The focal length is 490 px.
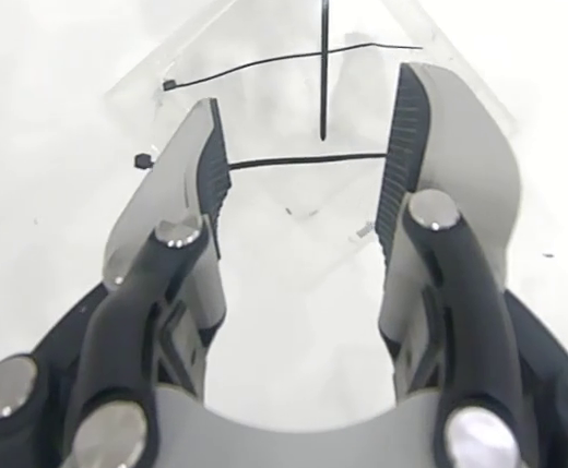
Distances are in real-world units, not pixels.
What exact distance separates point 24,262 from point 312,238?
12.3 cm

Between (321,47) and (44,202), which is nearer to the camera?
(321,47)

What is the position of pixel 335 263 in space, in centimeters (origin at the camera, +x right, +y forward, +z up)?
(2.2, 21.7, -0.9)

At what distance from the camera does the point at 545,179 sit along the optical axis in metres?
0.195

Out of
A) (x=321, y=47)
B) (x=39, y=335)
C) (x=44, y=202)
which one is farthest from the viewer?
(x=39, y=335)

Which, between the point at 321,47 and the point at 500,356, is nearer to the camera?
the point at 500,356

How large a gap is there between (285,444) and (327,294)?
0.508ft

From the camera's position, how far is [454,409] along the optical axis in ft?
0.230

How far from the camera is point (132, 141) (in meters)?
0.193

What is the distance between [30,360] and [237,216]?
5.06 inches

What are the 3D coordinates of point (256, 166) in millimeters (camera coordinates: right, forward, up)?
(-11, 196, 29)

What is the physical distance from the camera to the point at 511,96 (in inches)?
7.07

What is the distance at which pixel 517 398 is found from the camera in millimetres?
74

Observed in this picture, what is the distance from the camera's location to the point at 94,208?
0.208 m

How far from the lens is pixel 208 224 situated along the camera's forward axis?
97 millimetres

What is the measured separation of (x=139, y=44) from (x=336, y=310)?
14.0cm

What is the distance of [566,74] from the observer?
0.174 meters
